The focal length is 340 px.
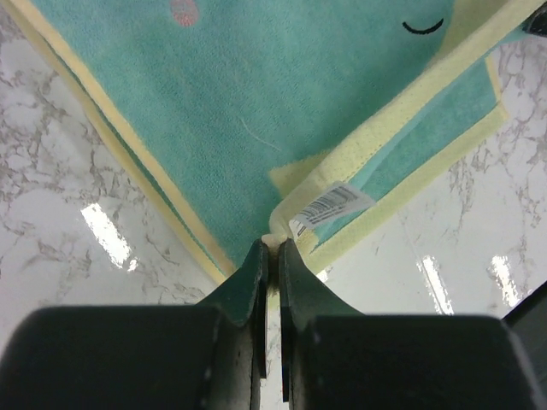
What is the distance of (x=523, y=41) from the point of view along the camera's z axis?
0.829 feet

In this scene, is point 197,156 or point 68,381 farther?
point 197,156

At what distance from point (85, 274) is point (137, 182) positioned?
5.5cm

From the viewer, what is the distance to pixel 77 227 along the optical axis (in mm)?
170

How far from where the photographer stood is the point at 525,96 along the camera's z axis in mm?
260

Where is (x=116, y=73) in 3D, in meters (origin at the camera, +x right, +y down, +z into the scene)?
(-0.080, -0.066, 0.164)

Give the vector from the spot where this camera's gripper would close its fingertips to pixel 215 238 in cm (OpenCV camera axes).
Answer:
(-3.4, 0.0, 4.0)

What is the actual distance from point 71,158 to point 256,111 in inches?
3.86

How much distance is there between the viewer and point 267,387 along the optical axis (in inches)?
8.59

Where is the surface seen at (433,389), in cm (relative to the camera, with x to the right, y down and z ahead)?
(1.4, 1.6, 2.9)

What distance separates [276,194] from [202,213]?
43 mm

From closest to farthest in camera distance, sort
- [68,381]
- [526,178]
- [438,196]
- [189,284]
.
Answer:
[68,381], [189,284], [438,196], [526,178]

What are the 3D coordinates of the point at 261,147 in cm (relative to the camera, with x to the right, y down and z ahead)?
(-0.9, -3.4, 19.1)

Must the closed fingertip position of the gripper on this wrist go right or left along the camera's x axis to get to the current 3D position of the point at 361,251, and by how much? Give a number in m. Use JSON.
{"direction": "right", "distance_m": 0.058}

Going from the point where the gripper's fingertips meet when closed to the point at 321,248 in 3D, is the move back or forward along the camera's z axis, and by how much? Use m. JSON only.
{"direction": "forward", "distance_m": 0.063}

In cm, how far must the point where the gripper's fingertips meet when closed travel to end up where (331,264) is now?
8.4

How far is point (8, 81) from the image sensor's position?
15.3cm

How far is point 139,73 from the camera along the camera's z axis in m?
0.166

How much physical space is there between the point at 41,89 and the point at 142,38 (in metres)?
0.053

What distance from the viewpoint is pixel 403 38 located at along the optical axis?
0.688ft

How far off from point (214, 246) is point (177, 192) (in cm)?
3.6

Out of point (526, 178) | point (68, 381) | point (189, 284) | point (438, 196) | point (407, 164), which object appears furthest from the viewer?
point (526, 178)

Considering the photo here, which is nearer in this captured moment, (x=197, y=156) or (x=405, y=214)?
(x=197, y=156)

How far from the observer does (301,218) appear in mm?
155

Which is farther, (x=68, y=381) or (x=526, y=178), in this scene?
(x=526, y=178)

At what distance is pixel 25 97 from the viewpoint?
0.512 feet

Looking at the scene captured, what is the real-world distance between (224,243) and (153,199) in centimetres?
4.6
